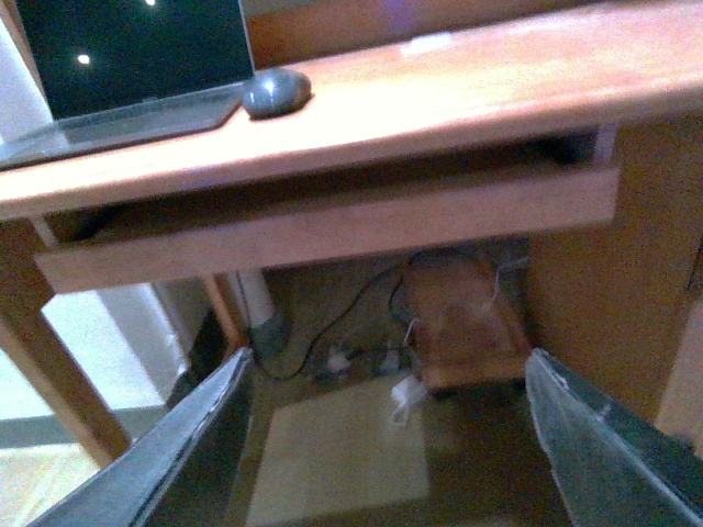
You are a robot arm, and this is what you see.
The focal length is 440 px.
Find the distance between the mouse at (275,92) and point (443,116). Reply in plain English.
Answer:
Somewhere around 17.5 cm.
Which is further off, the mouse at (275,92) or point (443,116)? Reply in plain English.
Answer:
Probably the mouse at (275,92).
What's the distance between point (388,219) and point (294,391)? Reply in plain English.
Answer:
It comes to 81.9 cm.
